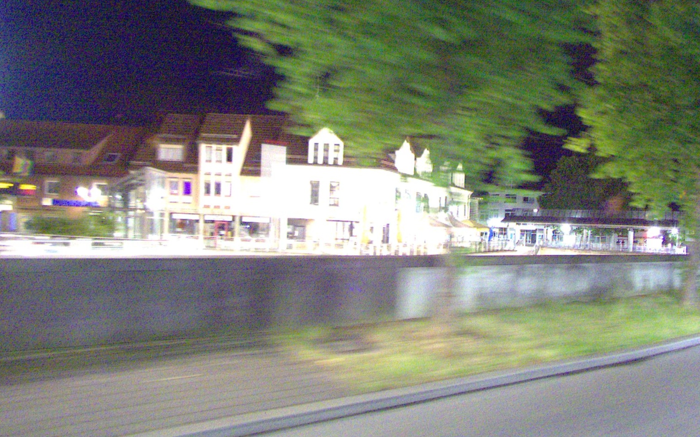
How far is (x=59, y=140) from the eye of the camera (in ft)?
139

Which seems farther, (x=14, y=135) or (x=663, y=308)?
(x=14, y=135)

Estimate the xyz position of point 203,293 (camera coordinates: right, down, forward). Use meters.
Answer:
(-1.85, 0.92, 5.85)

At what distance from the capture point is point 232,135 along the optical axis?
39831mm

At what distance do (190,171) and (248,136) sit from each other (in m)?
6.02

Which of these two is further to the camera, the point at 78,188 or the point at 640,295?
the point at 78,188

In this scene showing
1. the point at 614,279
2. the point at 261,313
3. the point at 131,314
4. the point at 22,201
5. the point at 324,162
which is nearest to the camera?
the point at 131,314

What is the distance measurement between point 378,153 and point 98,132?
4307 cm

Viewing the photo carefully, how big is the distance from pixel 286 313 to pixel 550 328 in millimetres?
4063

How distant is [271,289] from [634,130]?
27.2ft

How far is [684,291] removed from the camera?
9.53 meters

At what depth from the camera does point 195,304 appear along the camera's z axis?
19.0ft

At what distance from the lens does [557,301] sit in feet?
28.3

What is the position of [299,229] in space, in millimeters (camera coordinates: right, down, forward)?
(-4682, 1076, 42697)

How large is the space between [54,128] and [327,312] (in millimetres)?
47267

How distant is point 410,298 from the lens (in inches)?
296

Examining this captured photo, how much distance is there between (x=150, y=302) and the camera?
562 centimetres

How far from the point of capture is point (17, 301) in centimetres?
505

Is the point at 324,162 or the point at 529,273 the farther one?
the point at 324,162

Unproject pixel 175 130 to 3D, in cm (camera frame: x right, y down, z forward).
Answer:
(-1534, -742, 4147)

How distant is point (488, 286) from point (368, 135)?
12.3 feet

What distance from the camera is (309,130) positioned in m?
6.87

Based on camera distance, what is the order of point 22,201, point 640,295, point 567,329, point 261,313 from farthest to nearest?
1. point 22,201
2. point 640,295
3. point 567,329
4. point 261,313
